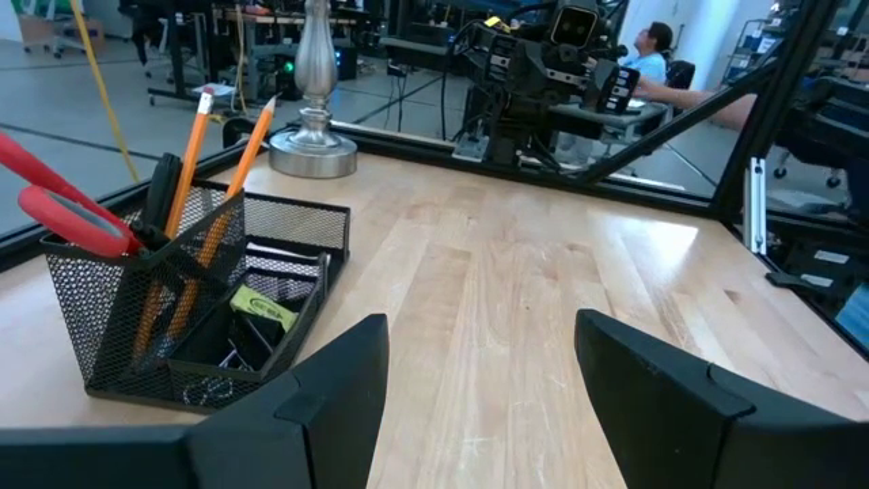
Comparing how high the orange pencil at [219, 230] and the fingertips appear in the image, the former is higher.
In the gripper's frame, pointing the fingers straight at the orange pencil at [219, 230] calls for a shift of 0.162 m to the left and 0.035 m down.
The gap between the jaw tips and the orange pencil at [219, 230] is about 0.253 m.
